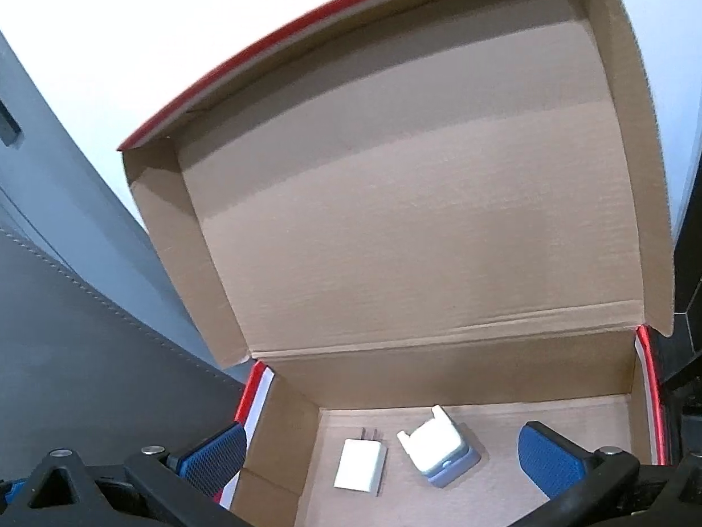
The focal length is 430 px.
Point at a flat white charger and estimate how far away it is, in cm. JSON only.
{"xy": [360, 463], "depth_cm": 36.9}
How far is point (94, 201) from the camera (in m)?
0.387
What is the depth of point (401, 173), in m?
0.244
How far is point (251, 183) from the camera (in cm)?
28.8
